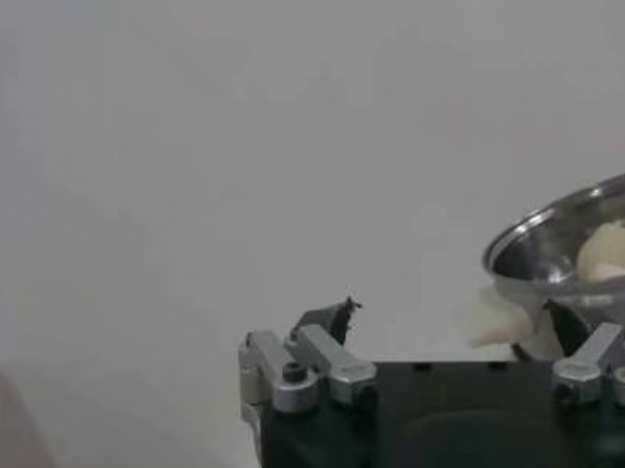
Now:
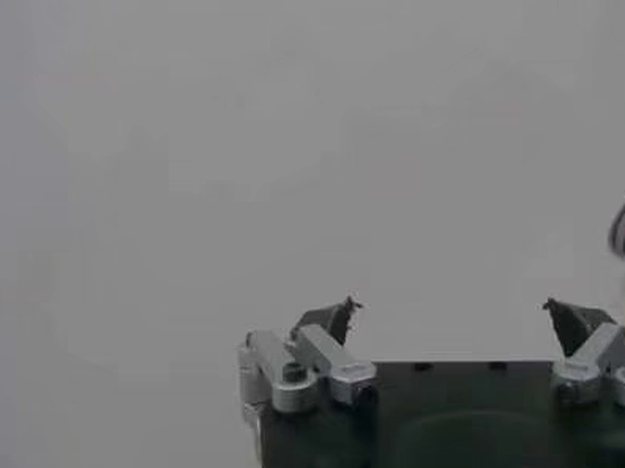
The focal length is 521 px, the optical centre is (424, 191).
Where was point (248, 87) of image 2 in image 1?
[216, 0]
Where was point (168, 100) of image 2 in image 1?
out of view
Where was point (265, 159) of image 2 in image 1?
[211, 75]
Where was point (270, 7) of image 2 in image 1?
out of view
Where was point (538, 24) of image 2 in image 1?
[500, 45]
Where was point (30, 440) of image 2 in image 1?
out of view
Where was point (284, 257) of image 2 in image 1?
[200, 172]
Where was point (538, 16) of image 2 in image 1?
[503, 38]
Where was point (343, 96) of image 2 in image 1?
[304, 43]
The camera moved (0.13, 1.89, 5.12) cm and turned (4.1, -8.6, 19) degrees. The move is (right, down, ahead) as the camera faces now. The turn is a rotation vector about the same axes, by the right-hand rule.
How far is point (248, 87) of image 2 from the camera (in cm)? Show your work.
In image 1: (216, 0)
Lens distortion: small
Corrected for the turn = (216, 0) rotated by (-4.1, 8.6, -19) degrees = (263, 109)
Parallax in y = 109 - 87 = 22 px
Pixels from centre = 109 - 191 = -82 px
Depth = (focal length · move down - pixels from centre · move ahead) / parallax = (521 · 1.89 - (-82) · 5.12) / 22 = (984.69 - (-419.84)) / 22 = 1404.53 / 22 = 63.8 cm
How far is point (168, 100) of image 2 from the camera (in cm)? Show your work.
In image 1: out of view, so can't triangulate
Estimated depth ≈ 64.5 cm
